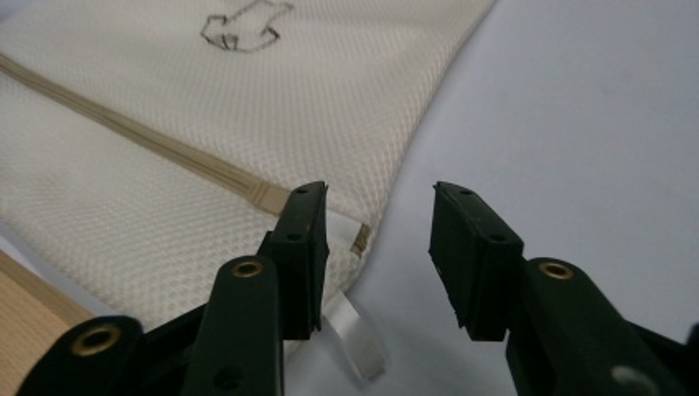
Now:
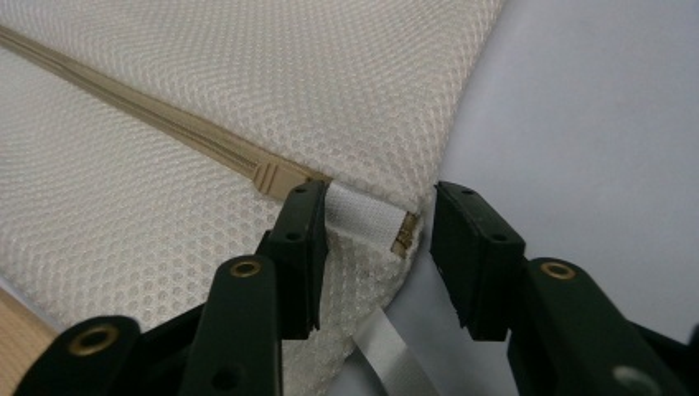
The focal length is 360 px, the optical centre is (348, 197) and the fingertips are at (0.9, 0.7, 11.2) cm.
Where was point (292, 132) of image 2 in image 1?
[280, 166]
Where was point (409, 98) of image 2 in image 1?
[367, 145]
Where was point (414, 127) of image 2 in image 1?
[369, 166]
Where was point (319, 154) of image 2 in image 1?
[299, 181]
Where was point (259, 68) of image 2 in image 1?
[258, 120]
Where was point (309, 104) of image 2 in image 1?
[294, 147]
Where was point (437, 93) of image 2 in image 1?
[388, 142]
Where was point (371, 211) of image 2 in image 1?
[335, 222]
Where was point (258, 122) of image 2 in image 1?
[255, 159]
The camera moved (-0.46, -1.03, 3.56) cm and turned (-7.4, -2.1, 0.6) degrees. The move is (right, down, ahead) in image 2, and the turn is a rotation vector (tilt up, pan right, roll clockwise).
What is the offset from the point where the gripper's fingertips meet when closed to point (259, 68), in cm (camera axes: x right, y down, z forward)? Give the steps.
Match in image 1: (258, 120)
Lens distortion: small
Without the rotation = (258, 120) rotated by (7.4, 2.1, -0.6) degrees = (268, 72)
Parallax in x = 268 - 259 = 9 px, too small to triangulate
Depth by eye ≈ 13.7 cm
Right of the camera = (x - centre x) × depth / focal length = (259 - 348) × 13.7 / 360 = -3.4 cm
Down from the camera = (y - centre y) × depth / focal length = (68 - 197) × 13.7 / 360 = -4.9 cm
From the fingertips = (right, down, depth) - fingertips = (-3.4, -4.9, 13.7) - (0.9, 0.7, 11.2) = (-4.3, -5.6, 2.5) cm
Between the fingers? no
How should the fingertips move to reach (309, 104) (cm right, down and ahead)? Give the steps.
Match in image 1: (294, 147)
Lens distortion: small
Without the rotation = (294, 147) rotated by (7.4, 2.1, -0.6) degrees = (305, 99)
Parallax in y = 99 - 104 = -5 px, too small to triangulate
Depth by eye ≈ 11.9 cm
Right of the camera = (x - centre x) × depth / focal length = (309 - 348) × 11.9 / 360 = -1.3 cm
Down from the camera = (y - centre y) × depth / focal length = (104 - 197) × 11.9 / 360 = -3.1 cm
From the fingertips = (right, down, depth) - fingertips = (-1.3, -3.1, 11.9) - (0.9, 0.7, 11.2) = (-2.2, -3.8, 0.7) cm
Between the fingers? no
